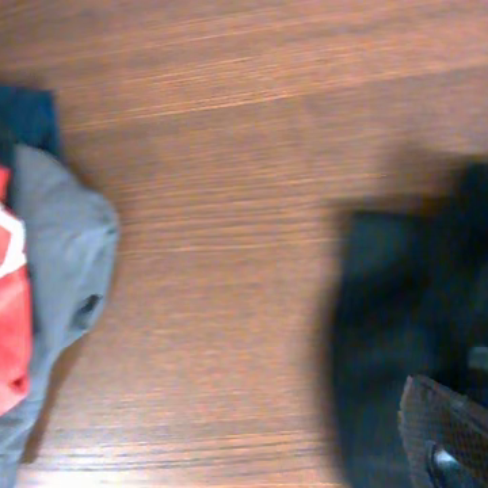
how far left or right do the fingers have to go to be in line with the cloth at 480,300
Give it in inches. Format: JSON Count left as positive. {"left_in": -7.6}
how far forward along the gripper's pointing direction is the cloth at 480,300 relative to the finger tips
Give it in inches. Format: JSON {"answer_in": 6.9}
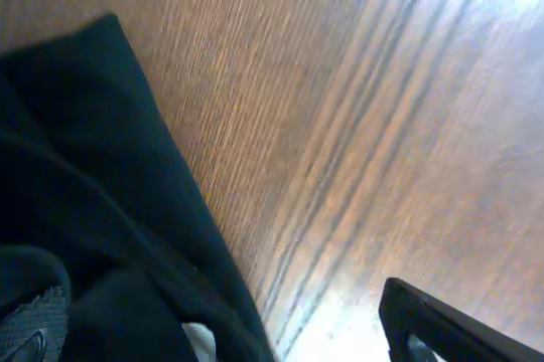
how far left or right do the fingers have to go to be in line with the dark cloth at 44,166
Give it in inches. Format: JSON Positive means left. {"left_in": 3.2}
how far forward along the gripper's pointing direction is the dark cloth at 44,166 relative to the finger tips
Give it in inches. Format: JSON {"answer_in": 2.5}
